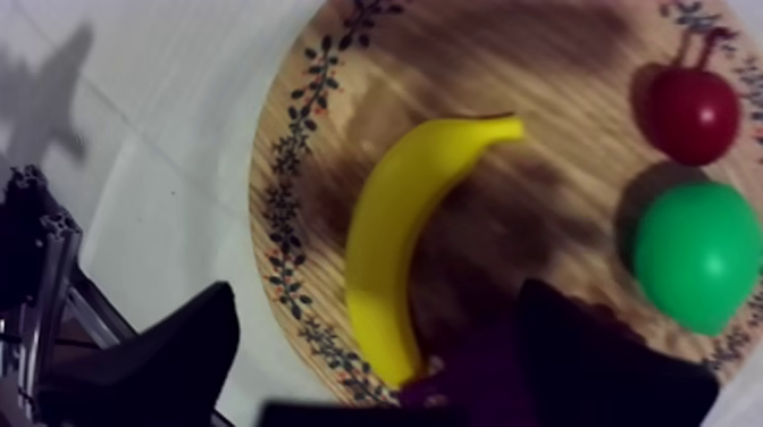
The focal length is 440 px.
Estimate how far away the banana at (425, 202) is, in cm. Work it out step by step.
True span: about 12.0 cm
Opposite edges: (361, 351), (461, 119)
Apparent span = sqrt((461 - 361)^2 + (351 - 119)^2) = 253 px
Depth = focal length * true span / apparent span = 440 * 12.0 / 253 = 20.9 cm
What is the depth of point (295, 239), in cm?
23.4
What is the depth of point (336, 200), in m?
0.229
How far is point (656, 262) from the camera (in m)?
0.157
